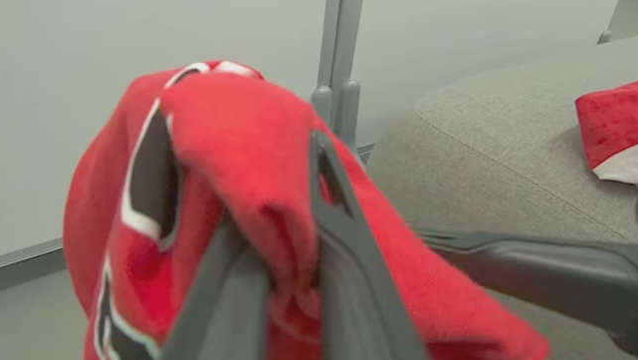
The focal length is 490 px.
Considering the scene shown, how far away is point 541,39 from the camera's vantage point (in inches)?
47.35

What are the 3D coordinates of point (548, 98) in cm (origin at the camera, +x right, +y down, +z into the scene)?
(27.5, -9.9, 59.3)

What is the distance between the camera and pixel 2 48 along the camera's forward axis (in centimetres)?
50.6

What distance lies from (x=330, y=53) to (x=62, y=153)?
0.452 m

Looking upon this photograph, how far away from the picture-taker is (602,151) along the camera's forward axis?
46.9cm

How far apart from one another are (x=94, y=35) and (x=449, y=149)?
1.461 feet

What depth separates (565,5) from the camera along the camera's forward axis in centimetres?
119.2

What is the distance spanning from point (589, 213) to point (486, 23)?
2.273 ft

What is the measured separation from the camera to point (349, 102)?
89.1 cm

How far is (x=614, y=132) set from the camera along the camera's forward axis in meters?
0.459

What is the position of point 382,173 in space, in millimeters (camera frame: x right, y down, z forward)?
(80, -10, 620)

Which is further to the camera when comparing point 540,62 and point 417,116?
point 540,62

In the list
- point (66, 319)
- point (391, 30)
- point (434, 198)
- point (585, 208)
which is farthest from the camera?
point (391, 30)

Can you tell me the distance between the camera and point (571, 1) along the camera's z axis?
1199 millimetres

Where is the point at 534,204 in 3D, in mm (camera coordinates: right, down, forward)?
(206, 22, 487)

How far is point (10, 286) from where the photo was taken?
69.8 cm

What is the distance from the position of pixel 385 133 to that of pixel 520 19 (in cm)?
67.5

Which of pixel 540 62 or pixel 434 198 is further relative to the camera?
pixel 540 62

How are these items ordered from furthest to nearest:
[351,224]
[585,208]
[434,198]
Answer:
[434,198] → [585,208] → [351,224]

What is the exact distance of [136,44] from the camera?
0.600 meters

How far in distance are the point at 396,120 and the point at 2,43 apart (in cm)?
47.8

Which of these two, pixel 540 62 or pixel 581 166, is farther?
pixel 540 62

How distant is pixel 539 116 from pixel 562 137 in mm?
41
